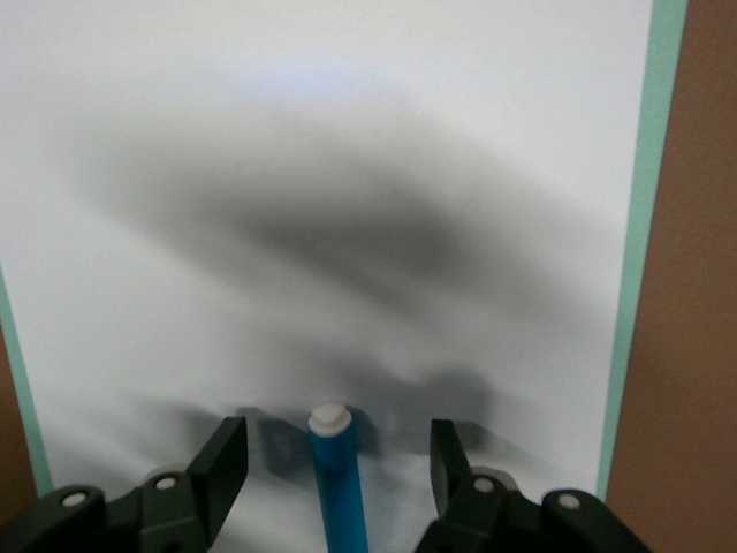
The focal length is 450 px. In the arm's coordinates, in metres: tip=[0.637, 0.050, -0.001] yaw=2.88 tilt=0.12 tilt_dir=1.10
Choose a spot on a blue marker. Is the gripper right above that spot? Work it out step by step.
Blue marker: pixel (340, 485)
Where the gripper would land: (342, 440)
Error right in the image ≈ 0.000 m
Error up in the image ≈ -0.009 m
Image right, in the arm's axes = (cos(yaw), sin(yaw)) = (cos(2.88), sin(2.88)) = (-0.966, 0.259)
Image up, in the arm's axes = (-sin(yaw), cos(yaw)) = (-0.259, -0.966)
Move = error right × image right + error up × image up = 0.000 × (-0.966, 0.259) + (-0.009) × (-0.259, -0.966) = (0.002, 0.009) m
New position = tip + move = (0.637, 0.050) + (0.002, 0.009) = (0.639, 0.059) m
Distance to move = √(0.002² + 0.009²) = 0.009 m
Lined up (within 0.02 m)? 0.009 < 0.02, so yes
